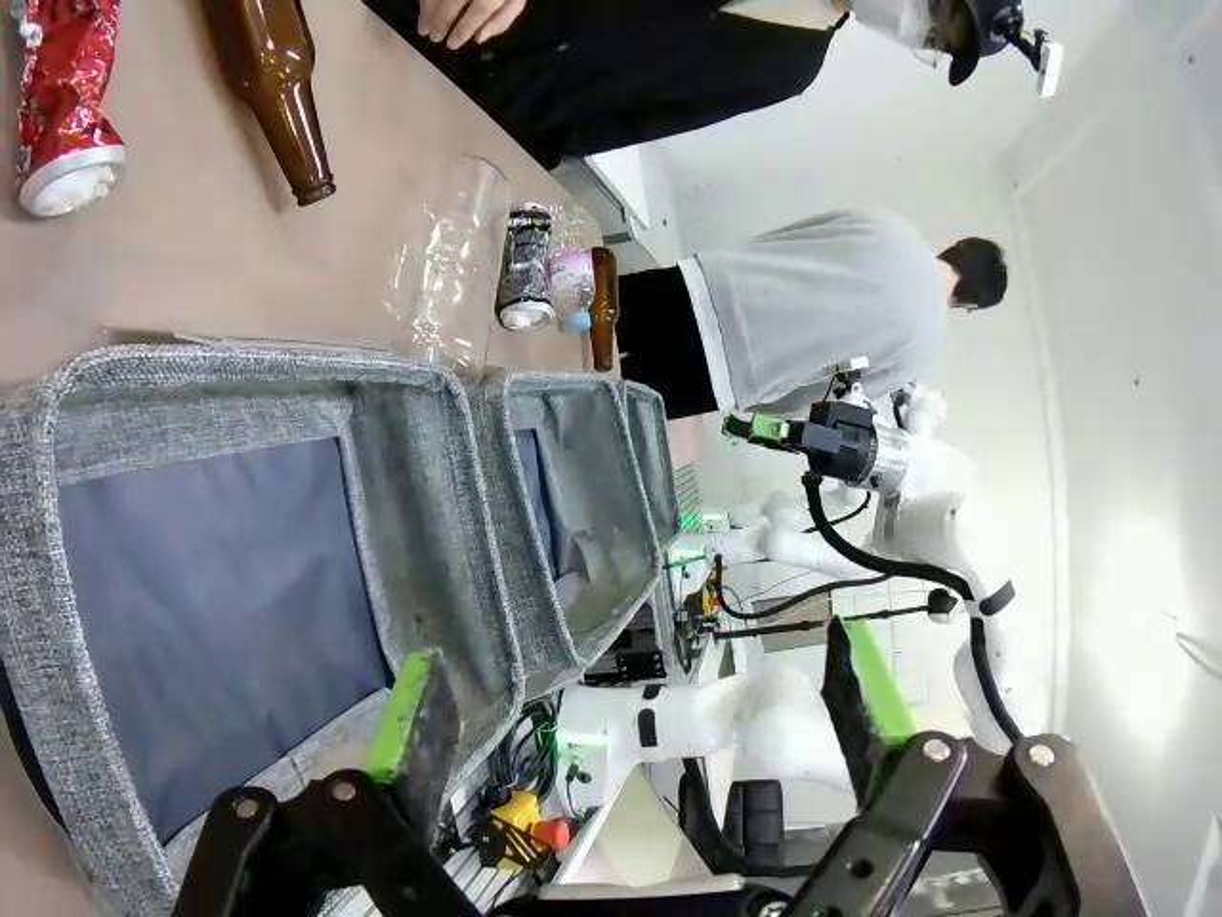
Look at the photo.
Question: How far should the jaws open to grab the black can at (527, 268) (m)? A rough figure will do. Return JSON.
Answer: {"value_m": 0.05}

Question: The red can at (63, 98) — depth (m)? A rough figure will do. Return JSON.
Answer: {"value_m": 0.17}

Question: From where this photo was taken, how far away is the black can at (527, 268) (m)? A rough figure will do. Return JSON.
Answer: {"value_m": 0.68}

